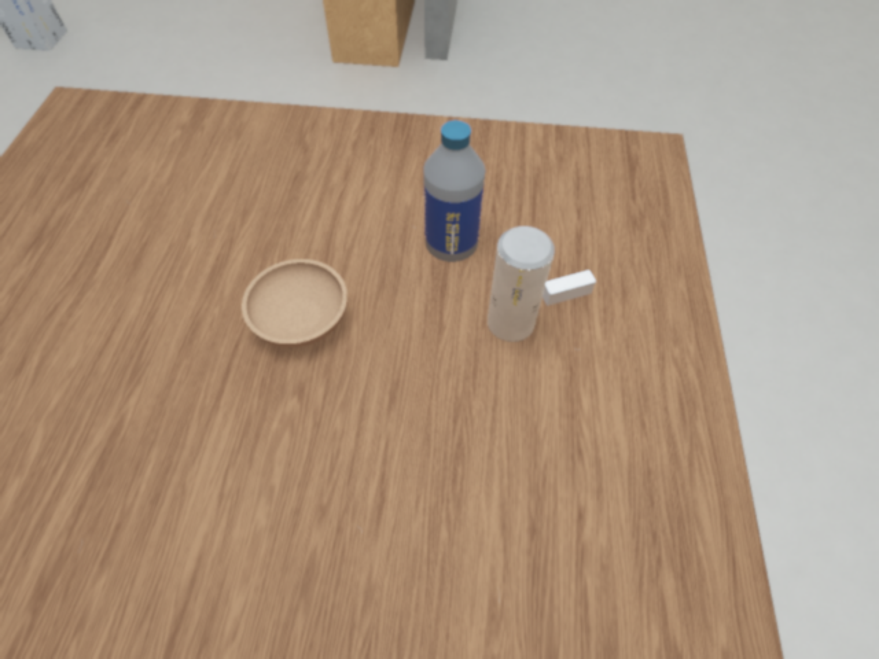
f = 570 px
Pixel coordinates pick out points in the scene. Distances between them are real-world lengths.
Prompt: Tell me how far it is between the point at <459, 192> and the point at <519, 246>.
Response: 10.9 centimeters

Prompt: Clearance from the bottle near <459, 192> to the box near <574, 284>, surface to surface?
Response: 9.9 centimeters

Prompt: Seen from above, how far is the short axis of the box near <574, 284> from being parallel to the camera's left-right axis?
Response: 71 degrees

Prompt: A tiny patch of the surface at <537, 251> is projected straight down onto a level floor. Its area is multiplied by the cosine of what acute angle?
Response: 1 degree

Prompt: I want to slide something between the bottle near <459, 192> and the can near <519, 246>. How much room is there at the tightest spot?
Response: 7.9 centimeters

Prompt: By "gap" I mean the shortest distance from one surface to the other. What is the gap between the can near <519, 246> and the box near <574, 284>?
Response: 2.4 centimeters

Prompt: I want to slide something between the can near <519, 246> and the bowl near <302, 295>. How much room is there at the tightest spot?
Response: 15.5 centimeters

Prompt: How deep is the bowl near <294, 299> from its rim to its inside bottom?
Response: 3.0 centimeters

